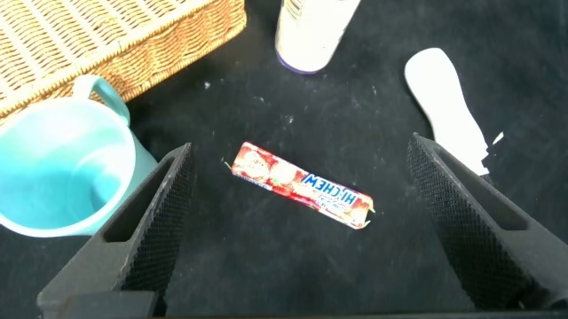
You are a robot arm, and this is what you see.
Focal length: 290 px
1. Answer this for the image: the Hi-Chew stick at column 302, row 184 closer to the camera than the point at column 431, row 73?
Yes.
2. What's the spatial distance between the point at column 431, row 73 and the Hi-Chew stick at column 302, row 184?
184 mm.
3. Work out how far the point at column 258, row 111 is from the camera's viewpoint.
284 mm.
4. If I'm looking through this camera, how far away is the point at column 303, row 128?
285 mm.
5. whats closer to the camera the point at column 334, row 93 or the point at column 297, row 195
The point at column 297, row 195.
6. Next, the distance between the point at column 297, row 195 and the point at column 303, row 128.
70 mm.
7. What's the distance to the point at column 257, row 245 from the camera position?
246 mm.
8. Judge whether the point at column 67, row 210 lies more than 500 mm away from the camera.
No.
